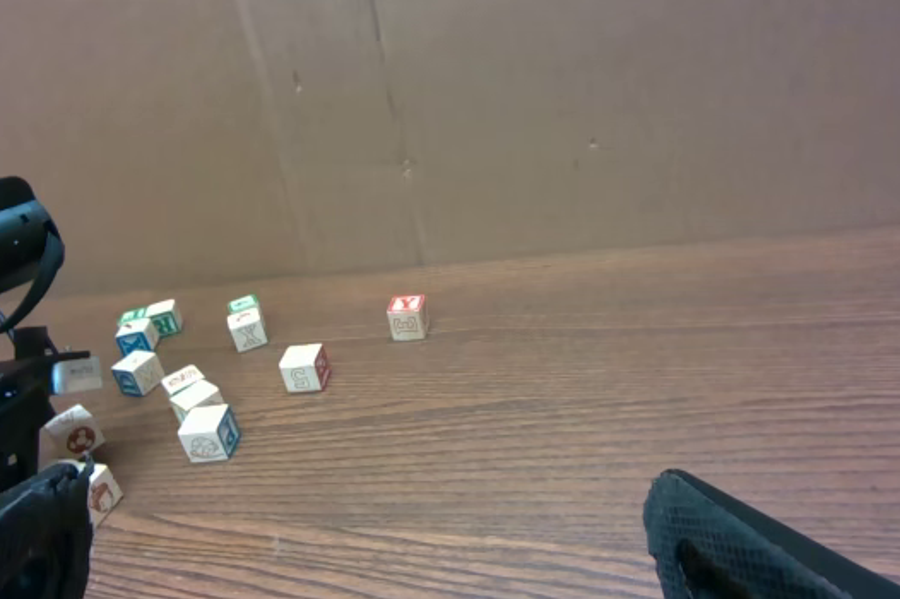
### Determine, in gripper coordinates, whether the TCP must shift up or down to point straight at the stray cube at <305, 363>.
Down.

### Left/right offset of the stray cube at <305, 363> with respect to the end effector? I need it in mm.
Left 64 millimeters.

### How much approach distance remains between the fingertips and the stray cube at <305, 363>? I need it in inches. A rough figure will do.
Approximately 12 inches.

